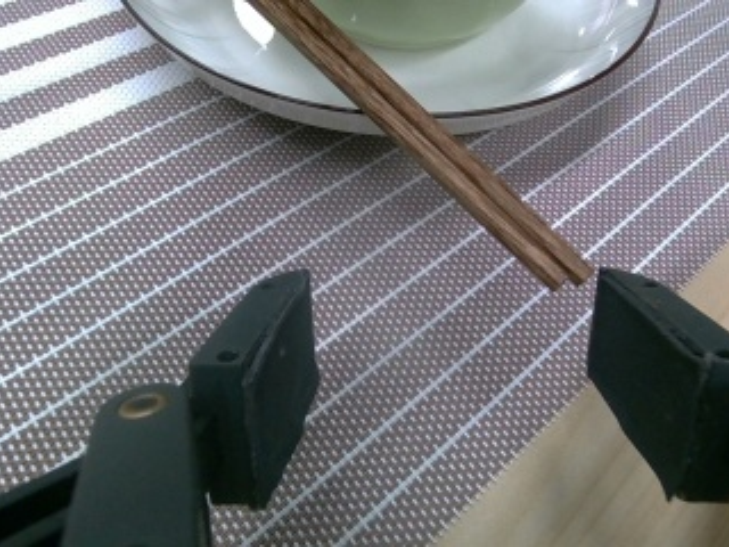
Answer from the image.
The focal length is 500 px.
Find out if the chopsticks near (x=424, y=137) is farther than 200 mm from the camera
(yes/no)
no

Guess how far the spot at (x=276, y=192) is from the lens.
approx. 149 mm

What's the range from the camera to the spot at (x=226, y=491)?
approx. 71 mm

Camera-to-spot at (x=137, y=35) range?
approx. 178 mm

